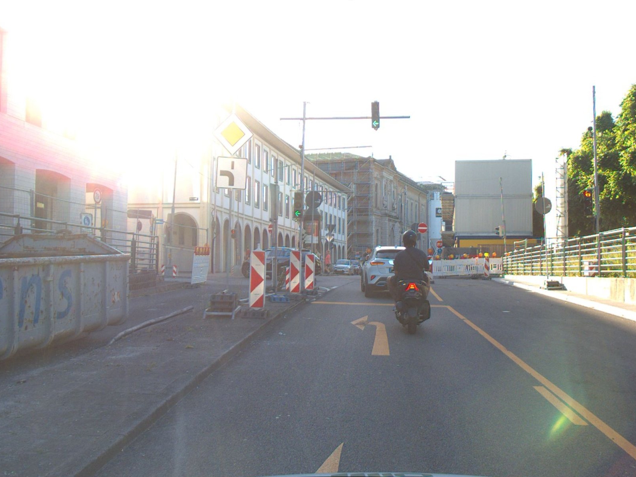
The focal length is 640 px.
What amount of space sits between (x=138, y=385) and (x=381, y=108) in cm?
1616

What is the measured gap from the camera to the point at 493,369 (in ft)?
25.8

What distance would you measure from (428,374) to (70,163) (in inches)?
845

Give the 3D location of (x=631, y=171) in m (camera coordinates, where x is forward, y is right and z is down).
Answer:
(29.28, 14.64, -2.98)

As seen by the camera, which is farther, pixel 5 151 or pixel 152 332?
pixel 5 151

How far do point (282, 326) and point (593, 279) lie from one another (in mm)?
11287

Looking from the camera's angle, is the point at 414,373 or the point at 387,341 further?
the point at 387,341

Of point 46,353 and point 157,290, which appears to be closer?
point 46,353

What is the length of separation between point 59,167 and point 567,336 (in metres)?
20.2

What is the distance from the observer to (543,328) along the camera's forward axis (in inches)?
463

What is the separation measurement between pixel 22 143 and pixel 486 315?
16.8 m

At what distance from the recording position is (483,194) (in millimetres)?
50811

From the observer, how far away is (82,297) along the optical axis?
8.60 m

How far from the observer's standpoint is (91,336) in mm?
10391

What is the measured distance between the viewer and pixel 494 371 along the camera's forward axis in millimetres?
7711

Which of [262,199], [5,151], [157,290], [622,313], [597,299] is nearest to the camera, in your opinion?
[622,313]

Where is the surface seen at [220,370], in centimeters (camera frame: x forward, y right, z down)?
(753, -113, 146)

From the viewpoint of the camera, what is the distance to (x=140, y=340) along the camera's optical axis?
9.03 metres

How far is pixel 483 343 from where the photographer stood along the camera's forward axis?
1001 cm

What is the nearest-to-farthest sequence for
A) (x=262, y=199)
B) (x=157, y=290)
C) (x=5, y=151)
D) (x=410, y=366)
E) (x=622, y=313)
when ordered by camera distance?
(x=410, y=366) → (x=622, y=313) → (x=157, y=290) → (x=5, y=151) → (x=262, y=199)

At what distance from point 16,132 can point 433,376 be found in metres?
19.3

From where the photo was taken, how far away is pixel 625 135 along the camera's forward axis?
30476 mm

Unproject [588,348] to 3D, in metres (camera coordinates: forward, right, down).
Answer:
(9.50, 4.07, 1.58)
